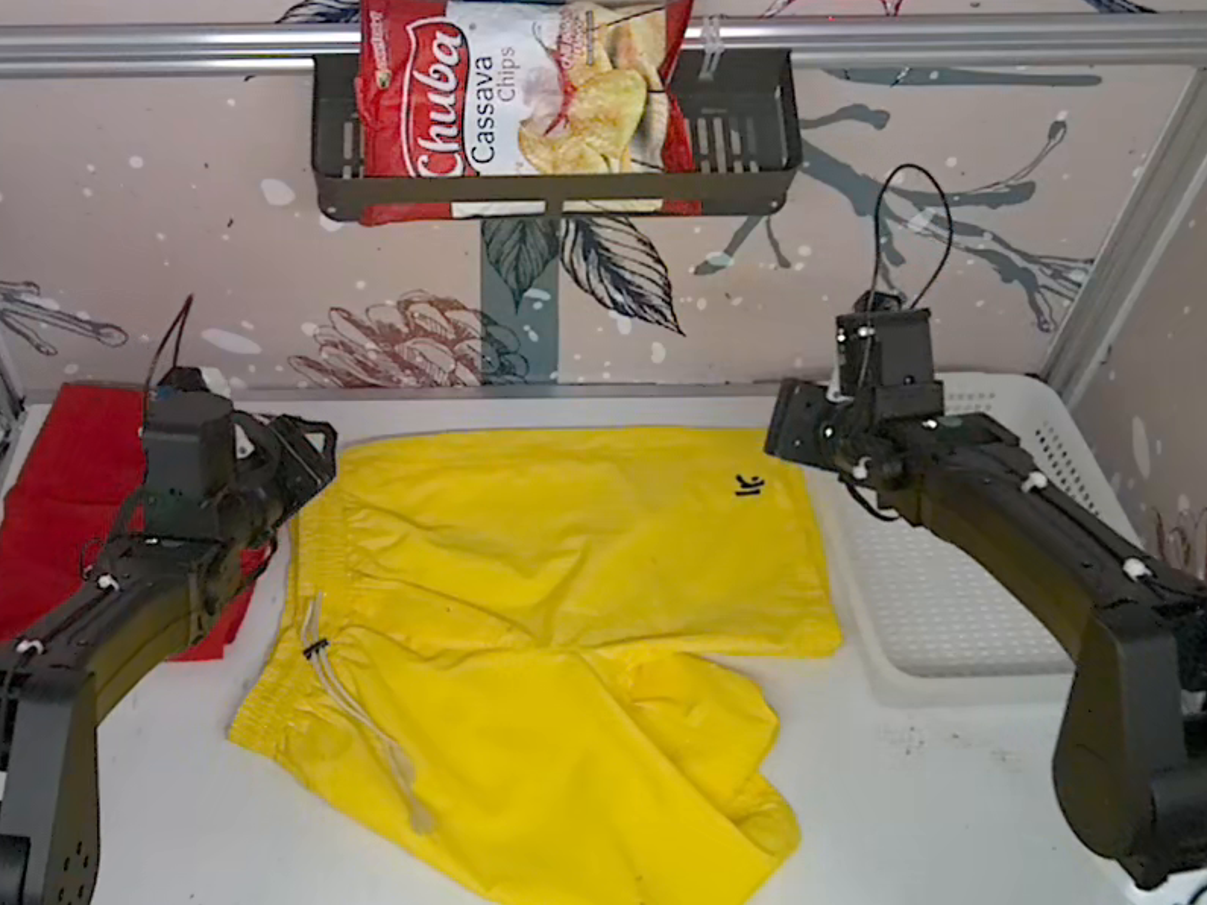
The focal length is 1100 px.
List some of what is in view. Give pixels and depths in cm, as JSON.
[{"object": "red cassava chips bag", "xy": [451, 90], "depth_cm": 90.7}, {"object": "horizontal aluminium frame bar", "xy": [954, 37], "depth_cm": 96.0}]
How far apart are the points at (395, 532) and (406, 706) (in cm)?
19.1
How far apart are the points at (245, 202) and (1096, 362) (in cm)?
94.2
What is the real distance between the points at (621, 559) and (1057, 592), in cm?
51.3
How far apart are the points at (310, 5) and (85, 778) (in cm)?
71.9
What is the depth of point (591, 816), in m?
0.91
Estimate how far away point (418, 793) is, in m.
0.92
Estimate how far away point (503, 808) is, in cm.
91.3
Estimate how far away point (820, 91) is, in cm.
102.1
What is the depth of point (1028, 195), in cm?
111.4
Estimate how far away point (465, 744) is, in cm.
94.2
